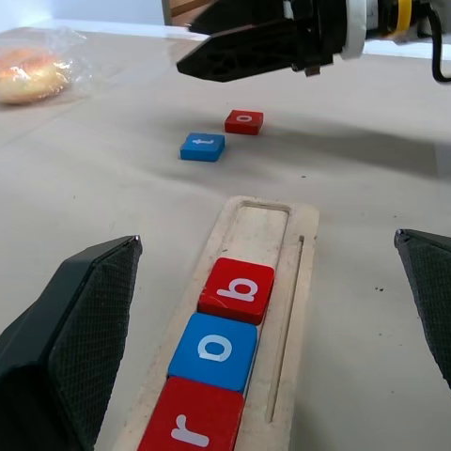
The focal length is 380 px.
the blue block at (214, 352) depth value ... 0.135 meters
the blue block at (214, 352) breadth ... 0.027 meters
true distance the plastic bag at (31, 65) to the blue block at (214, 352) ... 0.344 meters
